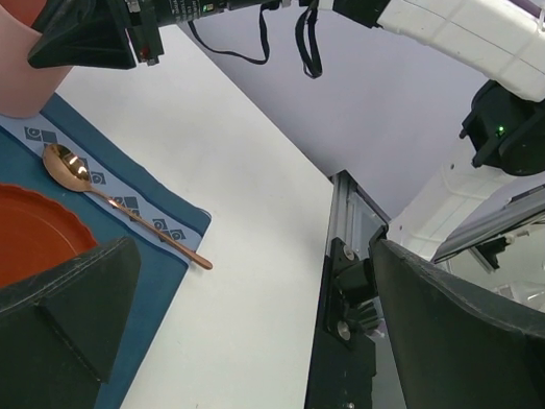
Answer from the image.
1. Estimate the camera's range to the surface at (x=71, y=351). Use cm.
It's about 10.2cm away.
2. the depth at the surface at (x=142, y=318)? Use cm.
Around 38.8cm.
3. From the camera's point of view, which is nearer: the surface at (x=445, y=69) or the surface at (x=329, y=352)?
The surface at (x=329, y=352) is closer to the camera.
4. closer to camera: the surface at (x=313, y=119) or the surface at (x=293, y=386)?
The surface at (x=293, y=386), it seems.
